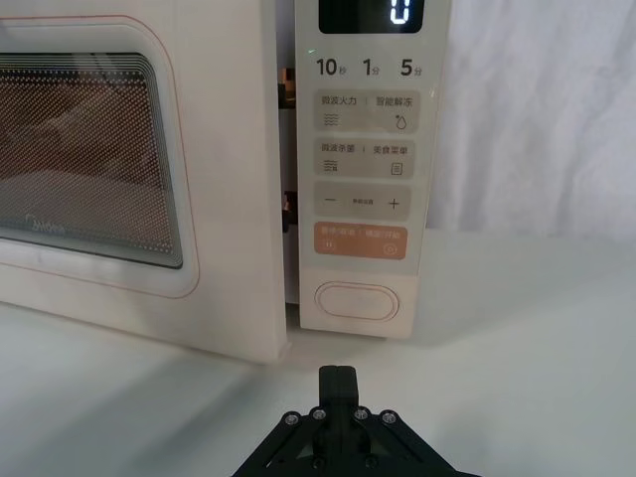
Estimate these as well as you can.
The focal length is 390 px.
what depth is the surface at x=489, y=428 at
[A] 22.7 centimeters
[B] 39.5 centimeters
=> [A]
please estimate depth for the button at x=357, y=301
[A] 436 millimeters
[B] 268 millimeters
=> [B]
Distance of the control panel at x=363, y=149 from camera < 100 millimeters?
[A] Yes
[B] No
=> [B]
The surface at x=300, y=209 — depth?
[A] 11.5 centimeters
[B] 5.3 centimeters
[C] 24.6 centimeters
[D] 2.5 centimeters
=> [C]
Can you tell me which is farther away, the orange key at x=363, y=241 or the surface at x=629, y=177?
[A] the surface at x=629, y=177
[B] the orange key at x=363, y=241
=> [A]
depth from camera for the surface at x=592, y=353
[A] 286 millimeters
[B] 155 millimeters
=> [A]
